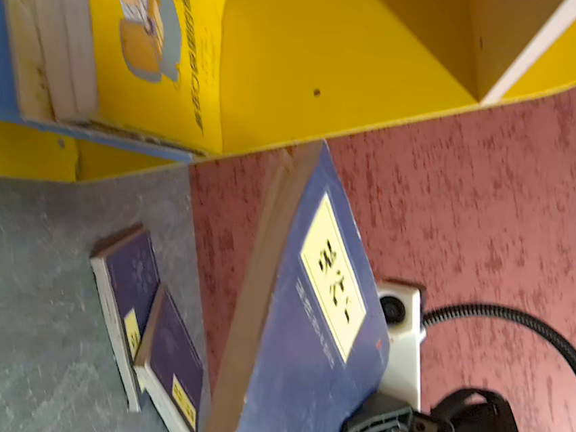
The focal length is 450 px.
I need to know: is the yellow label at (334, 278) over 30 cm from the camera?
(A) No
(B) Yes

A

which is nearer, the surface at (81, 296) or the surface at (508, 416)
(A) the surface at (508, 416)
(B) the surface at (81, 296)

A

how far between the yellow label at (334, 278) and the surface at (4, 184)
(A) 22.9 cm
(B) 47.8 cm
(C) 33.1 cm
(D) 69.2 cm

C

i need the depth for the surface at (521, 230)
(A) 35.3 cm
(B) 75.8 cm
(C) 16.5 cm

B

How far back from the surface at (224, 59) is the surface at (426, 225) along the optical axis?
(A) 11.8 cm
(B) 20.2 cm
(C) 34.5 cm
(D) 59.0 cm

C

Where along the depth axis is the surface at (379, 119), counting from the camera?
(A) 41.2 cm
(B) 13.3 cm
(C) 19.4 cm
(D) 28.2 cm

A

